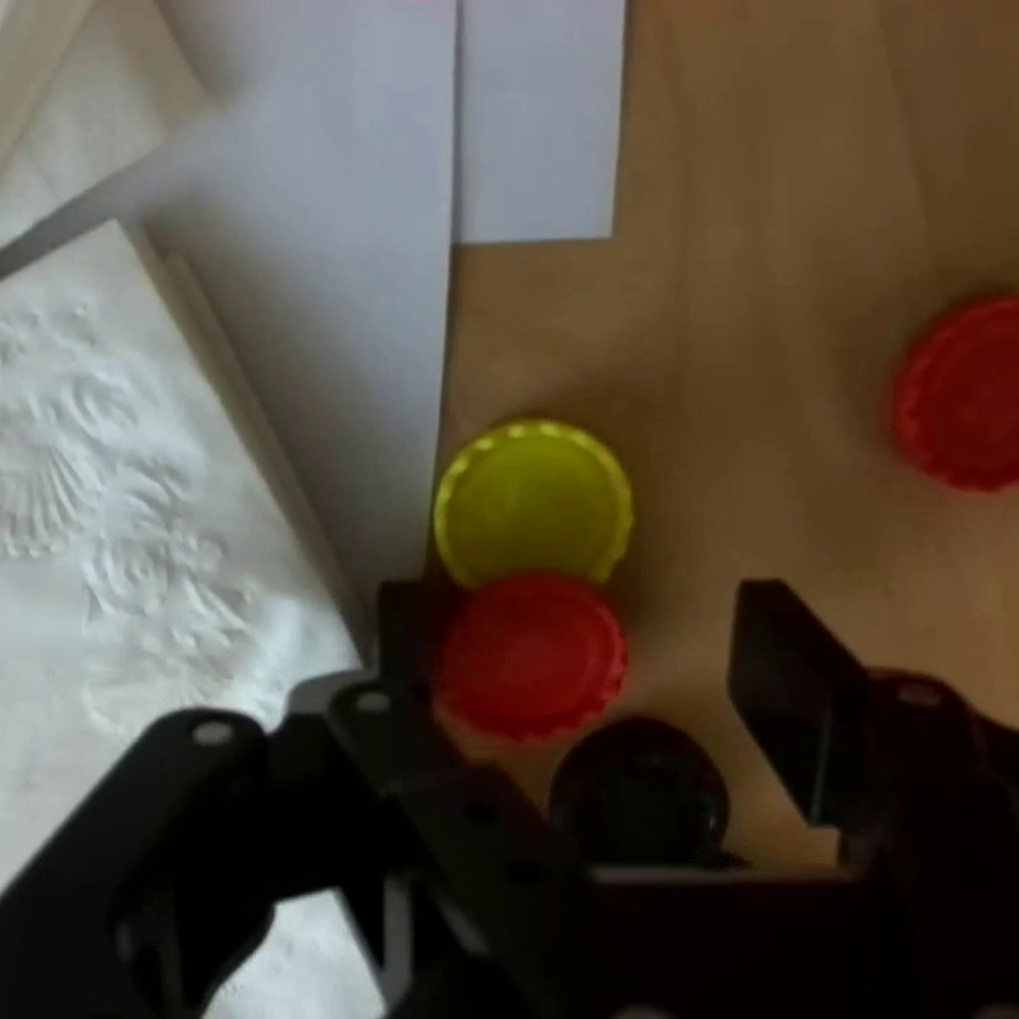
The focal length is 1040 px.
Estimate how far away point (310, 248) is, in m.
0.15
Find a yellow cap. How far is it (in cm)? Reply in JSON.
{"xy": [534, 498], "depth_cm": 16.2}
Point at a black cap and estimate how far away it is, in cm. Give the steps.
Position in the image: (640, 793)
Edge pixels: (549, 791), (726, 791)
Size in pixels = 726 - 549 = 177 px
Real size ≈ 3.0 cm
Distance from the camera = focal length · real size / size in pixels = 1040 · 3.0 / 177 = 17.6 cm
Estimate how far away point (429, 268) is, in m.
0.15
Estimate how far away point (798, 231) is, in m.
0.16
